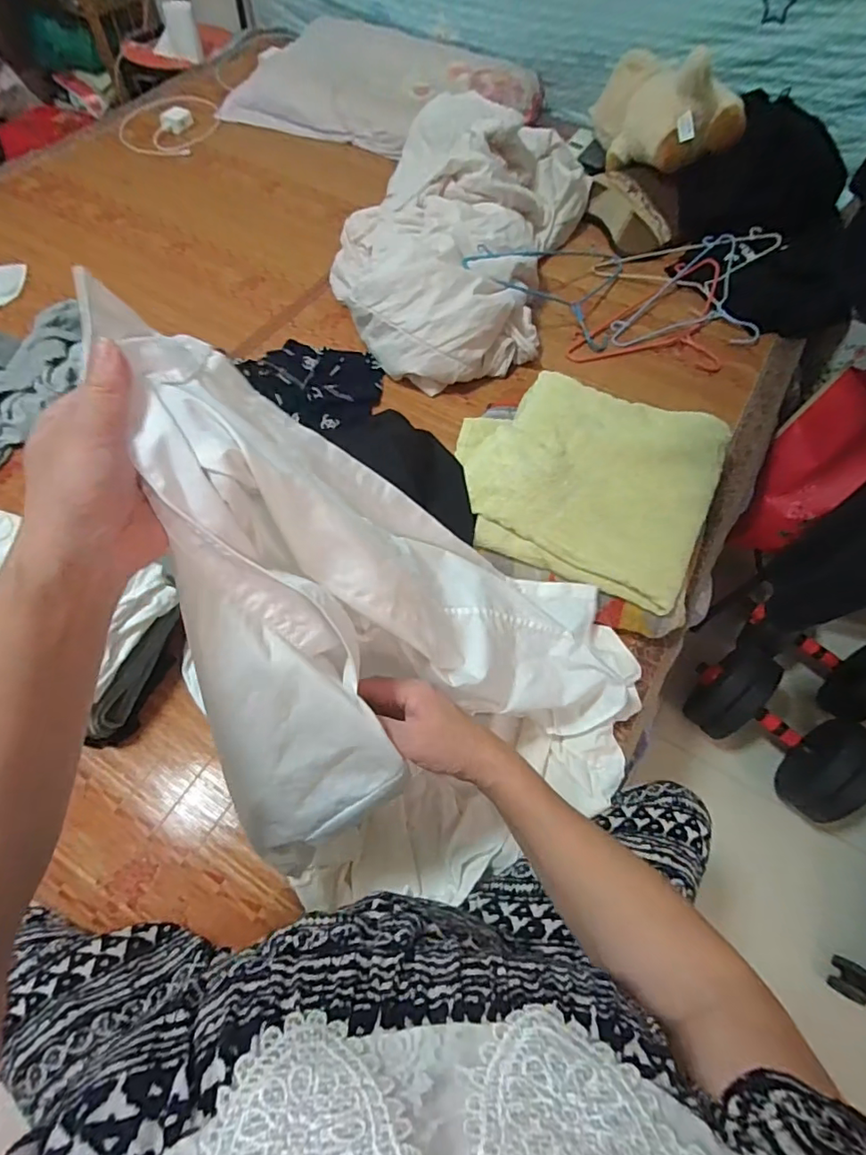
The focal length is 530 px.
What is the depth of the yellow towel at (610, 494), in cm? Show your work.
Edges: (456, 441), (706, 520)
Actual size: about 37.4 cm
Apparent size = sqrt((706 - 456)^2 + (520 - 441)^2) = 262 px
Distance = focal length * actual size / apparent size = 530 * 37.4 / 262 = 75.7 cm
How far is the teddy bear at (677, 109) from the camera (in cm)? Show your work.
Edges: (590, 112), (745, 112)
Actual size: about 33.2 cm
Apparent size = 745 - 590 = 155 px
Distance = focal length * actual size / apparent size = 530 * 33.2 / 155 = 113.5 cm
